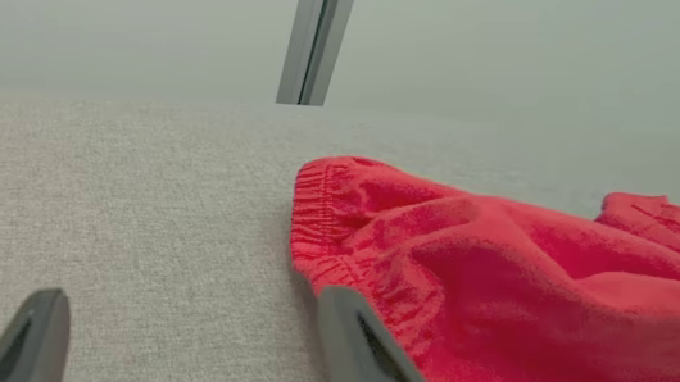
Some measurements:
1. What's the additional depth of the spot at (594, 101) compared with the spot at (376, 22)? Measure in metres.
Around 0.161 m
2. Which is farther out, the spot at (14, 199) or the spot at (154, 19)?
The spot at (154, 19)
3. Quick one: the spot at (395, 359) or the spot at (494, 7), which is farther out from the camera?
The spot at (494, 7)
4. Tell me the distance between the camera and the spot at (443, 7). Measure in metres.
Around 0.802 m
